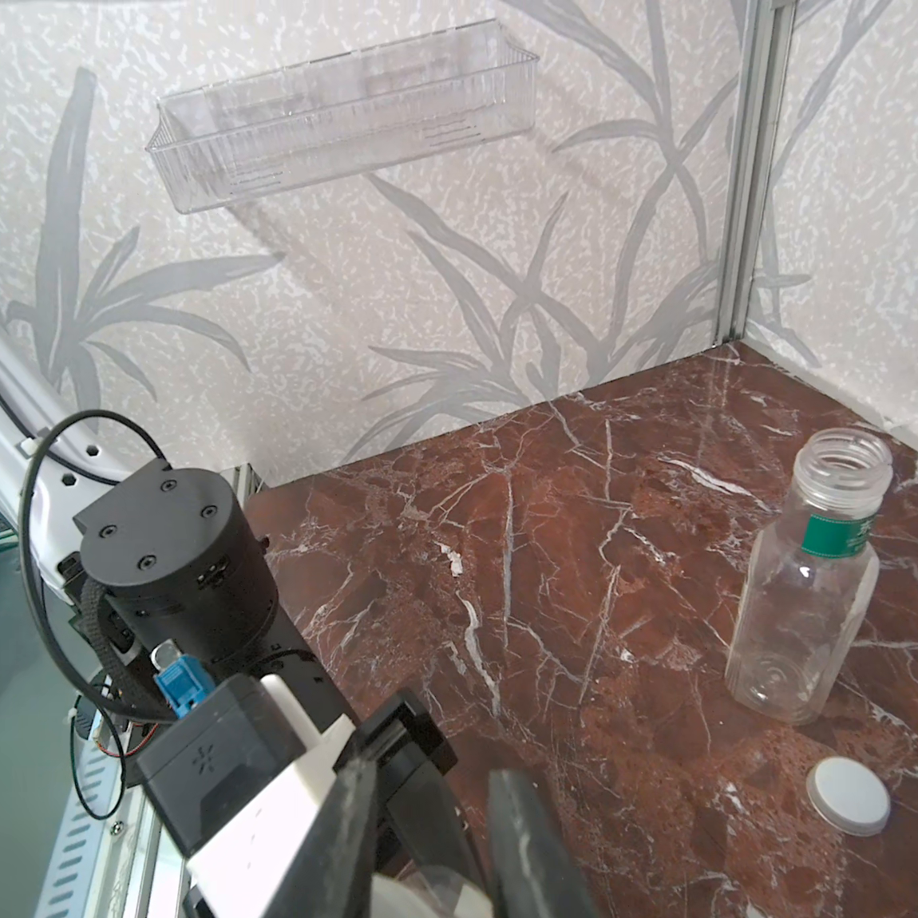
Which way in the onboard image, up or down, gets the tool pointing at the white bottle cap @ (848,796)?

down

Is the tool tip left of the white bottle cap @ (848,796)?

yes

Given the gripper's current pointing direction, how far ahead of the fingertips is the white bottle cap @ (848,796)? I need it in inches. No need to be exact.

6 inches

